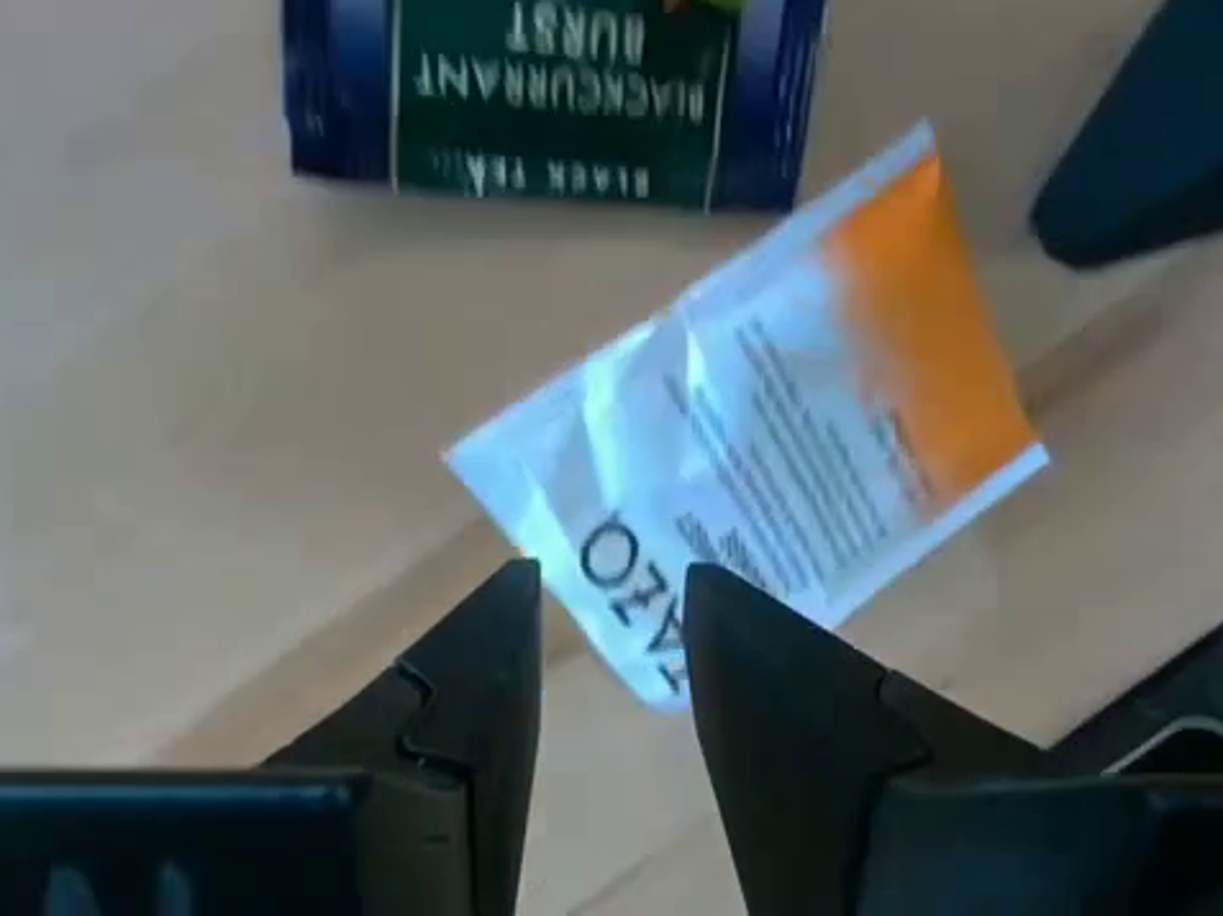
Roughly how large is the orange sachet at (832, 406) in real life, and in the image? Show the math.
Actual size ≈ 7.8 cm
Endpoints: (557, 595), (982, 303)
Apparent size = √((982 - 557)² + (595 - 303)²) = 516 px
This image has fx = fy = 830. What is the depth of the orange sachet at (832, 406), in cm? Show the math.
Distance = focal length × actual size / apparent size = 830 × 7.8 / 516 = 12.5 cm
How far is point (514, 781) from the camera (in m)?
0.078
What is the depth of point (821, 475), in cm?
12.7
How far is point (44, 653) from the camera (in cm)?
10.4
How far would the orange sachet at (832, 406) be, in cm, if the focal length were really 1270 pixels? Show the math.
Distance = focal length × actual size / apparent size = 1270 × 7.8 / 516 = 19.2 cm
